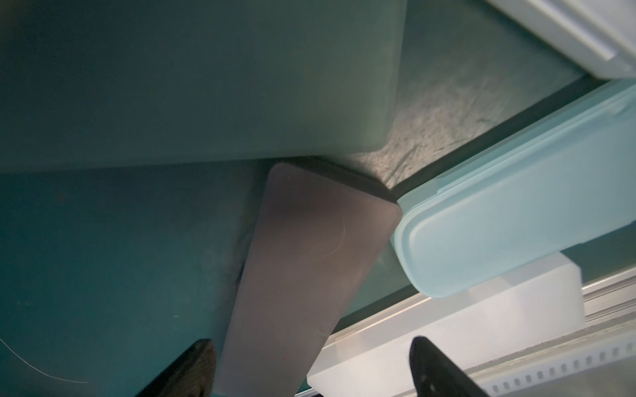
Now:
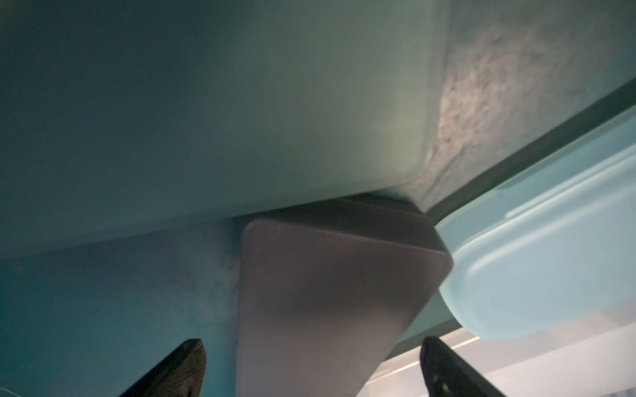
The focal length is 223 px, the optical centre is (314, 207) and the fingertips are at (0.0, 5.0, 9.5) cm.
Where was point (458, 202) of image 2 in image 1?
[411, 186]
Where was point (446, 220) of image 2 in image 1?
[402, 197]
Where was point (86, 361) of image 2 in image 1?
[86, 303]
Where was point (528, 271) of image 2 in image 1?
[452, 234]
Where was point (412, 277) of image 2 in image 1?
[373, 220]
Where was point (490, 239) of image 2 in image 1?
[429, 210]
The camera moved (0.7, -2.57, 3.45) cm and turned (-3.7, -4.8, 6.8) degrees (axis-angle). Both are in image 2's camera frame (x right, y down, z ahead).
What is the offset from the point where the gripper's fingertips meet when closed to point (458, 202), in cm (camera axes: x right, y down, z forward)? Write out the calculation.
Same point in image 1: (411, 186)
Lens distortion: small
With the camera's turn undone = (411, 186) rotated by (3.7, 4.8, -6.8) degrees = (431, 157)
Disparity in y = 157 - 202 = -45 px
Pixels from centre = 157 - 207 = -50 px
Depth = (focal length · move down - pixels from centre · move ahead) / disparity = (223 · (-2.57) - (-50) · 3.45) / (-45) = (-573.11 - (-172.5)) / (-45) = -400.61 / (-45) = 8.9 cm
Right of the camera = (x - centre x) · depth / focal length = (458 - 314) · 8.9 / 223 = 5.7 cm
Down from the camera = (y - centre y) · depth / focal length = (202 - 207) · 8.9 / 223 = -0.2 cm
Offset = (right, down, depth) - fingertips = (5.7, -0.2, 8.9) - (0.0, 5.0, 9.5) = (5.7, -5.2, -0.6) cm
Between the fingers? no
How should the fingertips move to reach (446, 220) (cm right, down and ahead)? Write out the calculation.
Same point in image 1: (402, 197)
Lens distortion: small
With the camera's turn undone = (402, 197) rotated by (3.7, 4.8, -6.8) degrees = (422, 170)
Disparity in y = 170 - 220 = -50 px
Pixels from centre = 170 - 207 = -37 px
Depth = (focal length · move down - pixels from centre · move ahead) / disparity = (223 · (-2.57) - (-37) · 3.45) / (-50) = (-573.11 - (-127.65)) / (-50) = -445.46 / (-50) = 8.9 cm
Right of the camera = (x - centre x) · depth / focal length = (446 - 314) · 8.9 / 223 = 5.3 cm
Down from the camera = (y - centre y) · depth / focal length = (220 - 207) · 8.9 / 223 = 0.5 cm
Offset = (right, down, depth) - fingertips = (5.3, 0.5, 8.9) - (0.0, 5.0, 9.5) = (5.3, -4.5, -0.6) cm
Between the fingers? no
